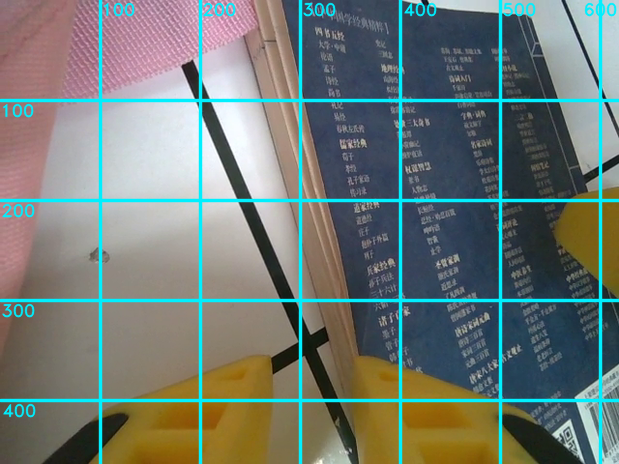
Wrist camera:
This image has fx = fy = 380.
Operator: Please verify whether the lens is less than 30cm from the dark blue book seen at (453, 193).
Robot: Yes.
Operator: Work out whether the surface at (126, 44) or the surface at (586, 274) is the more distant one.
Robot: The surface at (586, 274).
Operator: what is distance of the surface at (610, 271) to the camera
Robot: 11cm.
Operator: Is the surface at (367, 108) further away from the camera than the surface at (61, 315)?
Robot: Yes.
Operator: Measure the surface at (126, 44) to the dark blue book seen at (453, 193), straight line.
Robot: 10cm.
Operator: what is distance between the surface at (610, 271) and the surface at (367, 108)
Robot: 8cm.
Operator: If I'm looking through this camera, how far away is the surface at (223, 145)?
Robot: 10cm.
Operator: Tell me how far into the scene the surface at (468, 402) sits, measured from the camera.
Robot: 7cm.
